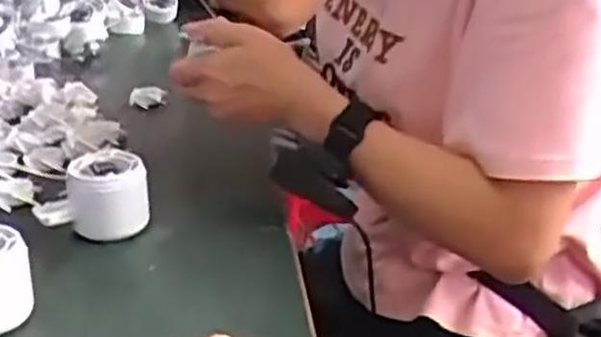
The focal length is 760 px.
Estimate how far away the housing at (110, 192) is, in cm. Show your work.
Edges: (108, 148), (108, 241)
True size ≈ 7.0 cm
Size in the image = 241 − 148 = 93 px
Depth = focal length × true size / size in the image = 760 × 7.0 / 93 = 57.2 cm
